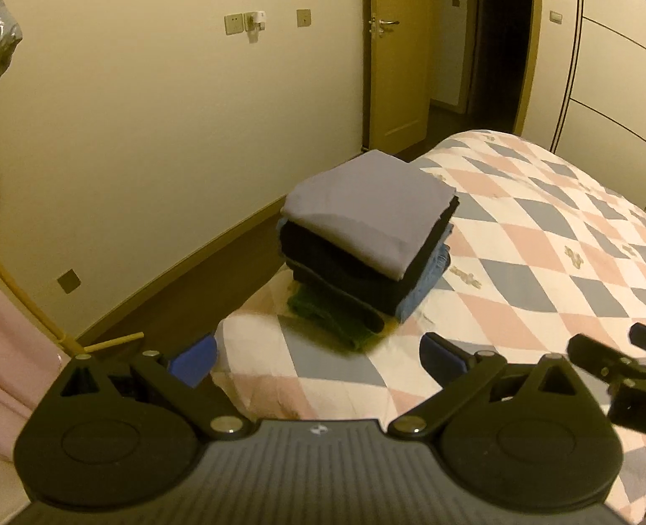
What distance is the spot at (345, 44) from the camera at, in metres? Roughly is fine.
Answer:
1.38 metres
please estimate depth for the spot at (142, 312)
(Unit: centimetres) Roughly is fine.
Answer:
123 centimetres
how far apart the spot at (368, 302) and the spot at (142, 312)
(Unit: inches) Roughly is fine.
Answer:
48 inches
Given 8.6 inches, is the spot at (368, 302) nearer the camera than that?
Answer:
no
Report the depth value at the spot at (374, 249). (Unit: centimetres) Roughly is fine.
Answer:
40 centimetres
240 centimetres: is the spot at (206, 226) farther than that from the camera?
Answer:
no
